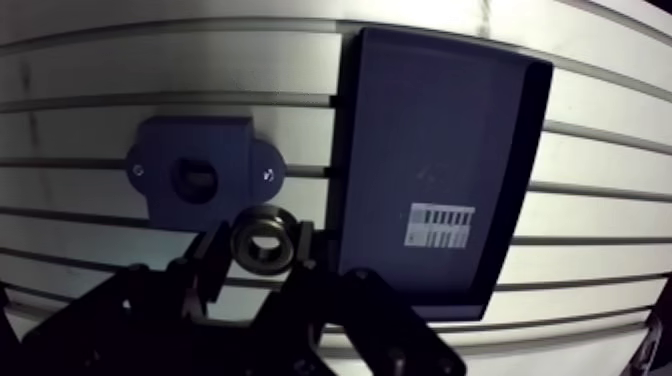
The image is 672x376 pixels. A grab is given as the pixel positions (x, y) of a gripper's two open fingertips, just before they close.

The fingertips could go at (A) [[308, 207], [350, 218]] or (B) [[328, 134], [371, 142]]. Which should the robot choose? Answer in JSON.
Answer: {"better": "B", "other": "off_balance"}

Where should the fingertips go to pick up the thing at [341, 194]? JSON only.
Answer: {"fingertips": [[328, 123], [373, 133]]}

